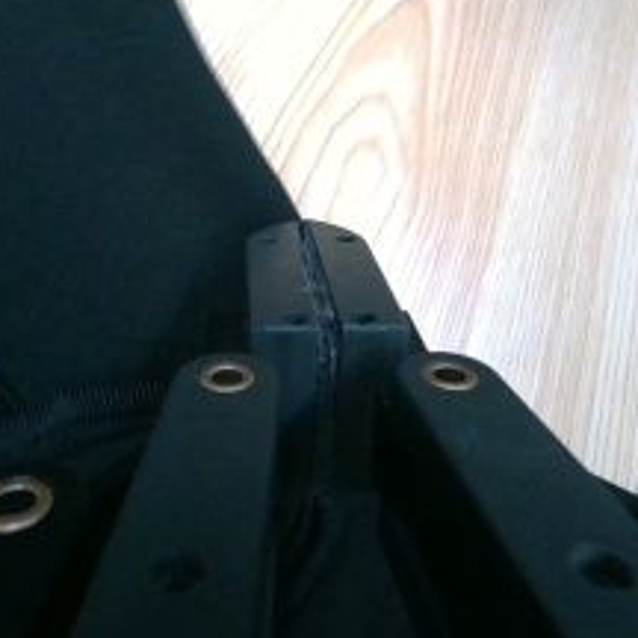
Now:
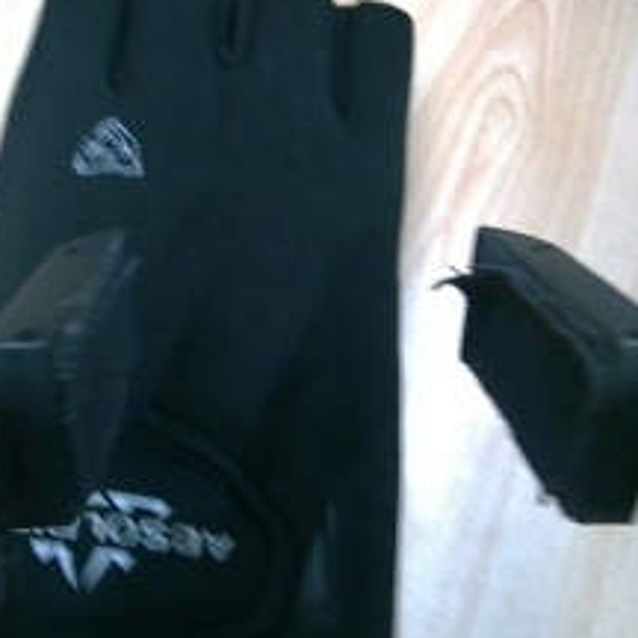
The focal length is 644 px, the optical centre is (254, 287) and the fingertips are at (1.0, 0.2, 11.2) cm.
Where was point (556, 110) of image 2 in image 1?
[440, 156]
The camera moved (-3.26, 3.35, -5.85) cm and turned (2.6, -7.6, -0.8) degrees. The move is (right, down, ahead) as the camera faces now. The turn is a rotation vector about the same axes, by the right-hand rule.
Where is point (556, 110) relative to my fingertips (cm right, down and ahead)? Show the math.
Match in image 1: (440, 156)
Lens distortion: small
Without the rotation = (440, 156) rotated by (-2.6, 7.6, 0.8) degrees = (537, 184)
Parallax in y = 184 - 110 = 74 px
Pixels from centre = 184 - 287 = -103 px
Depth = (focal length * move down - pixels from centre * move ahead) / parallax = (644 * 3.35 - (-103) * (-5.85)) / 74 = (2157.4 - 602.55) / 74 = 1554.85 / 74 = 21.0 cm
Right of the camera = (x - centre x) * depth / focal length = (556 - 254) * 21.0 / 644 = 9.8 cm
Down from the camera = (y - centre y) * depth / focal length = (110 - 287) * 21.0 / 644 = -5.8 cm
Offset = (right, down, depth) - fingertips = (9.8, -5.8, 21.0) - (1.0, 0.2, 11.2) = (8.8, -6.0, 9.8) cm
Would the fingertips close on that exact spot? no
